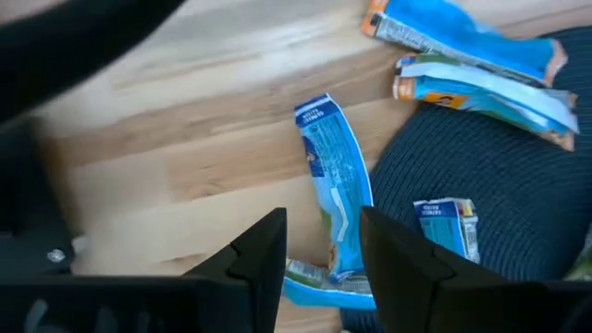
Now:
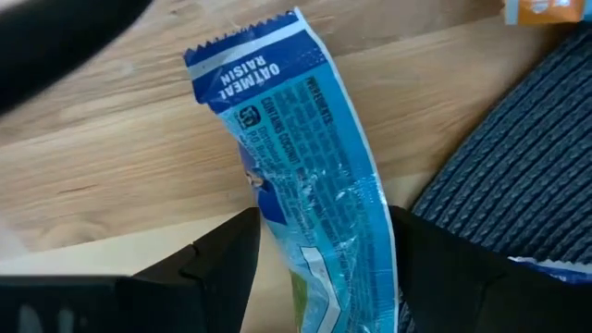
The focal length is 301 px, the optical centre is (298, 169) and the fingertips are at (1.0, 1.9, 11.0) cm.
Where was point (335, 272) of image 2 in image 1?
[345, 200]
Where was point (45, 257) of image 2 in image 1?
[182, 206]
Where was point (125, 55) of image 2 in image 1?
[247, 105]
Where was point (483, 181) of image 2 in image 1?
[400, 163]
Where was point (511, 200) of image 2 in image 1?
[413, 172]
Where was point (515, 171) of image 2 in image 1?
[413, 158]
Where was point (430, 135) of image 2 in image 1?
[376, 142]
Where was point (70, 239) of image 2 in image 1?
[198, 194]
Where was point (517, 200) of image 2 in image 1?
[416, 172]
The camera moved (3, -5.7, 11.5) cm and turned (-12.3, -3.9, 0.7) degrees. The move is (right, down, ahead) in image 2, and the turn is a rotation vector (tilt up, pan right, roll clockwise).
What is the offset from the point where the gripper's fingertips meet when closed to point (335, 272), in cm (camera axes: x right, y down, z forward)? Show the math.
Match in image 1: (345, 200)
Lens distortion: small
Without the rotation = (345, 200) rotated by (12.3, 3.9, -0.7) degrees = (366, 134)
Shift in y = 134 - 272 = -138 px
Pixels from centre = 134 - 169 = -35 px
Depth = (focal length · move down - pixels from centre · move ahead) / shift = (301 · (-5.7) - (-35) · 11.5) / (-138) = (-1715.7 - (-402.5)) / (-138) = -1313.2 / (-138) = 9.5 cm
Right of the camera = (x - centre x) · depth / focal length = (335 - 298) · 9.5 / 301 = 1.2 cm
Down from the camera = (y - centre y) · depth / focal length = (272 - 169) · 9.5 / 301 = 3.3 cm
From the fingertips = (right, down, depth) - fingertips = (1.2, 3.3, 9.5) - (1.0, 1.9, 11.0) = (0.2, 1.4, -1.5) cm
Between the fingers? yes
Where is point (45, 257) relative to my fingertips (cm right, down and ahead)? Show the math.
Match in image 1: (182, 206)
Lens distortion: small
Without the rotation = (182, 206) rotated by (12.3, 3.9, -0.7) degrees = (205, 142)
Shift in x = 205 - 45 = 160 px
Pixels from centre = 205 - 298 = -93 px
Depth = (focal length · move right - pixels from centre · move ahead) / shift = (301 · 3 - (-93) · 11.5) / 160 = (903 - (-1069.5)) / 160 = 1972.5 / 160 = 12.3 cm
Right of the camera ≈ -10.5 cm
Down from the camera ≈ 3.6 cm
From the fingertips = (right, down, depth) - fingertips = (-10.5, 3.6, 12.3) - (1.0, 1.9, 11.0) = (-11.5, 1.7, 1.3) cm
Between the fingers? no
